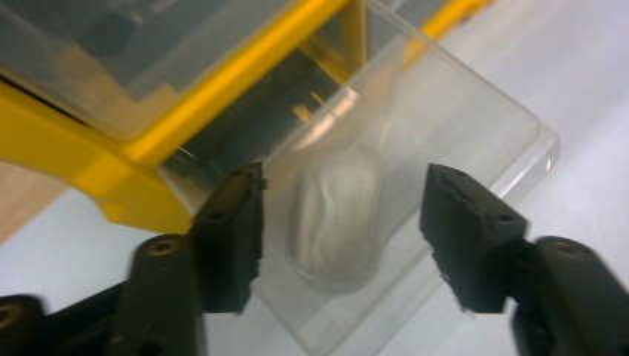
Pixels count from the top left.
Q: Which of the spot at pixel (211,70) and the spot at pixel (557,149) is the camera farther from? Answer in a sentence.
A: From the camera's viewpoint, the farther of the spot at pixel (211,70) and the spot at pixel (557,149) is the spot at pixel (557,149).
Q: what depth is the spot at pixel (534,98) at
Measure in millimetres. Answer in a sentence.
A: The spot at pixel (534,98) has a depth from the camera of 221 millimetres.
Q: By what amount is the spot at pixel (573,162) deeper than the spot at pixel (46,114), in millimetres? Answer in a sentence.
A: The depth of the spot at pixel (573,162) minus the depth of the spot at pixel (46,114) comes out to 120 millimetres.
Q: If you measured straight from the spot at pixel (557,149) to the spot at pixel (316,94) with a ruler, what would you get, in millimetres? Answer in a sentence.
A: Between the spot at pixel (557,149) and the spot at pixel (316,94), the distance is 164 millimetres.
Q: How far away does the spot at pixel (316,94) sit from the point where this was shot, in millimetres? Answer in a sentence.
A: The scene depth at the spot at pixel (316,94) is 229 millimetres.
